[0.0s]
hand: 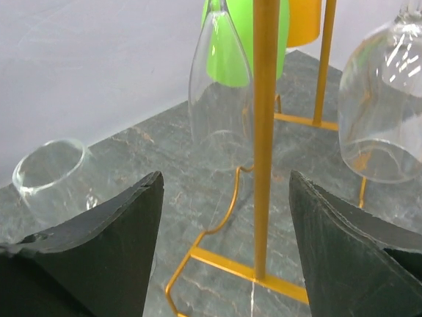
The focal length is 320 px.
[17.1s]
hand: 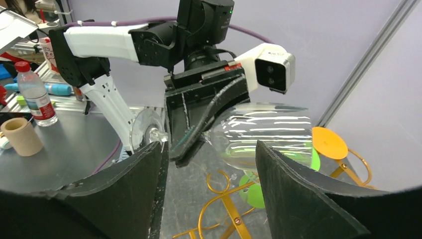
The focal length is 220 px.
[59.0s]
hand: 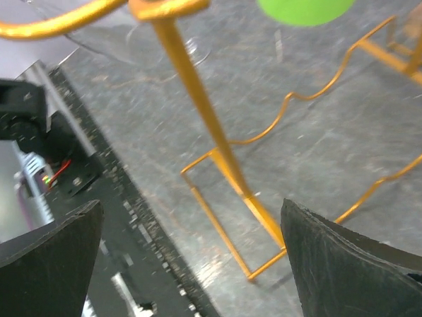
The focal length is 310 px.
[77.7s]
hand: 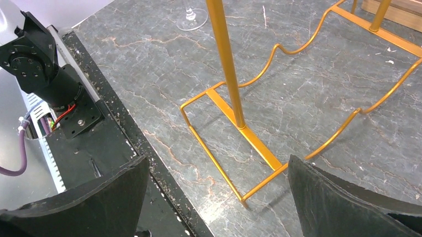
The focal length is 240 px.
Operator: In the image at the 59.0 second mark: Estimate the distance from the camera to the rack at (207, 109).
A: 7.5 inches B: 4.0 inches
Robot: A
